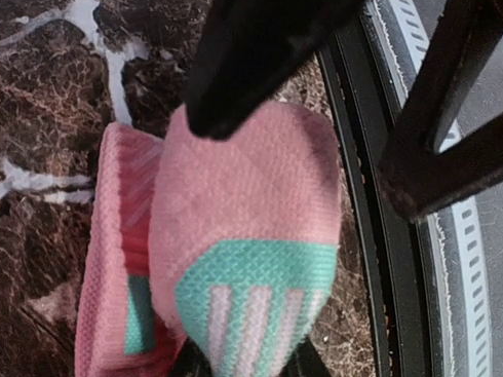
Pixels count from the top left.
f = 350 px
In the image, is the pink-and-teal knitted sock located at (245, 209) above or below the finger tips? above
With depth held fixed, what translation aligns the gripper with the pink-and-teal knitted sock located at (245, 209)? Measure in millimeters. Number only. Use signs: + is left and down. (1, -42)
